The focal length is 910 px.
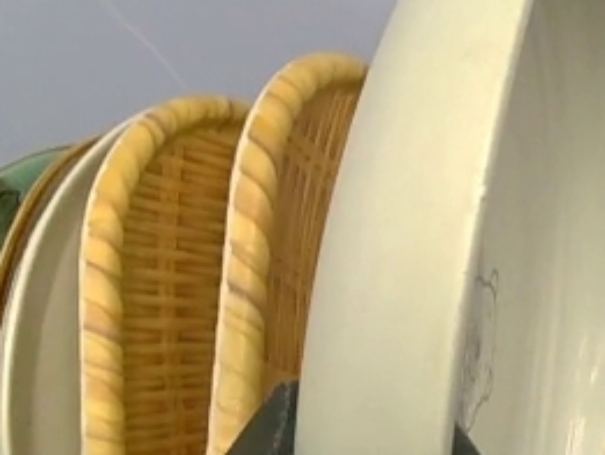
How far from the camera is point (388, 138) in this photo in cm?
10.1

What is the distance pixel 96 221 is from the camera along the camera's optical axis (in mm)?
239

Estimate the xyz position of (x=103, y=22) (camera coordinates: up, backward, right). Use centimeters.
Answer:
(12.0, -55.4, -11.6)

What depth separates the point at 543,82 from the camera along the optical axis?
0.702ft

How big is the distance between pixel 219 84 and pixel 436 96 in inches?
19.00

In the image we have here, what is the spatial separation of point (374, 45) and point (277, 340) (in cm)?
34.1

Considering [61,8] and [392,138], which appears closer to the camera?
[392,138]

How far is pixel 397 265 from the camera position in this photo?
0.094 m

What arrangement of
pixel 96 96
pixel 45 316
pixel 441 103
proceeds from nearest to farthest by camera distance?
pixel 441 103 → pixel 45 316 → pixel 96 96

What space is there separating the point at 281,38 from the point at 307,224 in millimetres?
305

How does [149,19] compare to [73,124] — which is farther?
[73,124]

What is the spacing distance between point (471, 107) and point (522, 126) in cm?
12.2

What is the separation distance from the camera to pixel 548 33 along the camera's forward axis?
206 mm

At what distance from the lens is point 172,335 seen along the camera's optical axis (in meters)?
0.261

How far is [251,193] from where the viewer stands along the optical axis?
0.225 meters

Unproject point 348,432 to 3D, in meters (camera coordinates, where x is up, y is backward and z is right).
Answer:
(-0.021, -0.093, 0.005)

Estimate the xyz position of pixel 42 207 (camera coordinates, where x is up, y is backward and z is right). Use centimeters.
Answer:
(0.5, -27.4, -7.6)

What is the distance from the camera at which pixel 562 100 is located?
223mm

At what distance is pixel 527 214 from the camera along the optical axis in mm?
225

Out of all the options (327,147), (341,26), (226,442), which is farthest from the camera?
(341,26)

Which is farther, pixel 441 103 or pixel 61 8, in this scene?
pixel 61 8

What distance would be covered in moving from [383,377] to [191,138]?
0.192 meters

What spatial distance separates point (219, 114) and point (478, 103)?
0.627ft
